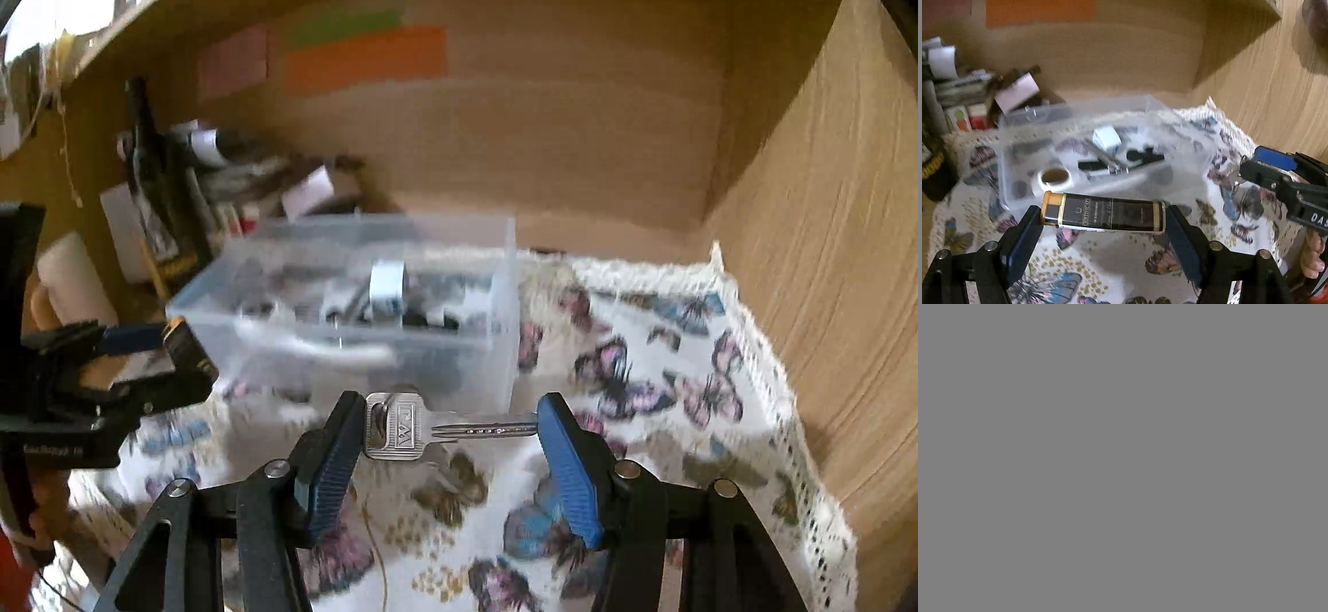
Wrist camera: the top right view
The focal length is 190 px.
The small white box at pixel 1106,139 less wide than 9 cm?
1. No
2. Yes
2. Yes
